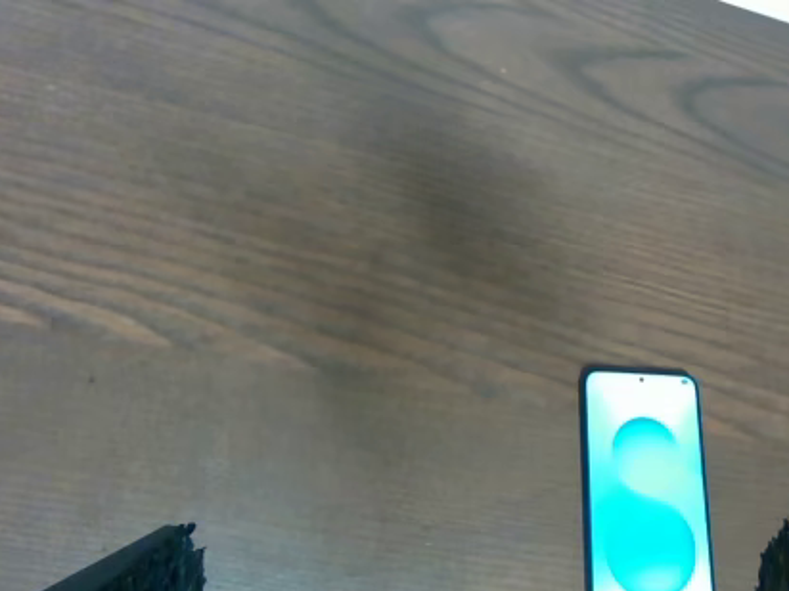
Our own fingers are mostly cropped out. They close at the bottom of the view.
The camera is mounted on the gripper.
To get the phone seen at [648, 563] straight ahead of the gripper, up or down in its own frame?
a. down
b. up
a

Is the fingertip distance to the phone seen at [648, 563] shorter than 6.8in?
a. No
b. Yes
a

